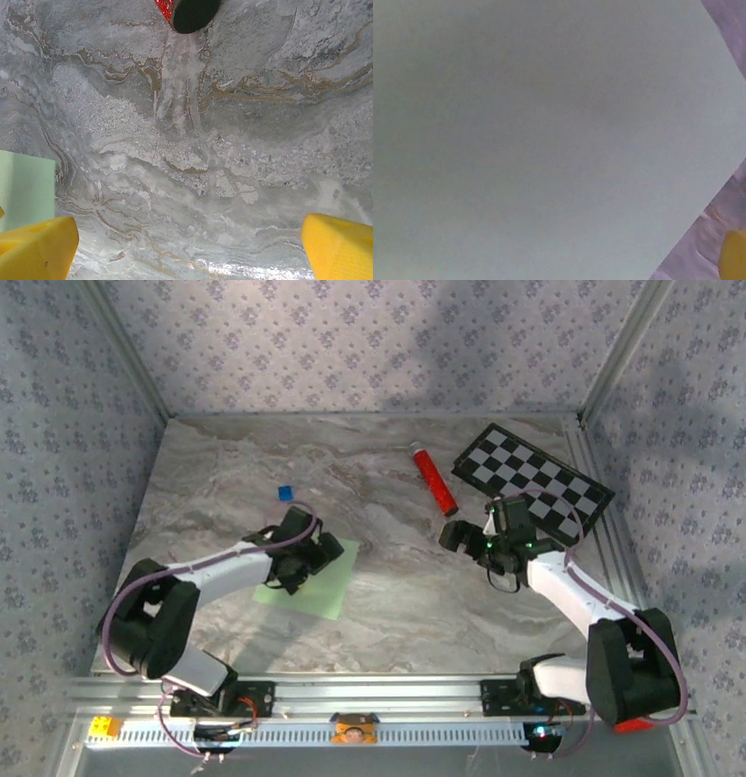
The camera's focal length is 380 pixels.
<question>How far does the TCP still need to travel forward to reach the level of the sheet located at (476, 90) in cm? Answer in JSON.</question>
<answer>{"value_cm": 2.0}</answer>
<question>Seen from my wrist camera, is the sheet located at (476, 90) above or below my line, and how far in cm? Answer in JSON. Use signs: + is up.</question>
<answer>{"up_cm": 3.5}</answer>
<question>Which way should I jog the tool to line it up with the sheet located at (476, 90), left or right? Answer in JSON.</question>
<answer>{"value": "left"}</answer>
